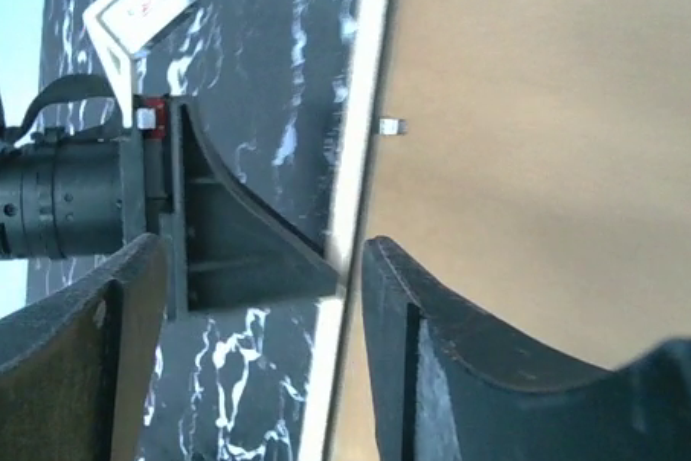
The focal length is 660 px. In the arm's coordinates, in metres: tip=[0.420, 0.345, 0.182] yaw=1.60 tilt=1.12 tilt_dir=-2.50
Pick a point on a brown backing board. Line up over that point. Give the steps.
Brown backing board: at (655, 177)
Spot straight below the gripper: (583, 207)
Error right in the image: about 0.025 m
Error up in the image: about 0.012 m
Image right, in the arm's axes = (cos(yaw), sin(yaw)) = (cos(1.60), sin(1.60)) = (-0.029, 1.000)
Image up, in the arm's axes = (-sin(yaw), cos(yaw)) = (-1.000, -0.029)
Move = error right * image right + error up * image up = 0.025 * (-0.029, 1.000) + 0.012 * (-1.000, -0.029) = (-0.013, 0.025) m
New position = tip + move = (0.420, 0.345) + (-0.013, 0.025) = (0.407, 0.370) m
Distance to move = sqrt((-0.013)^2 + 0.025^2) = 0.028 m
Lined up before moving (within 0.02 m)? 0.028 >= 0.02, so no
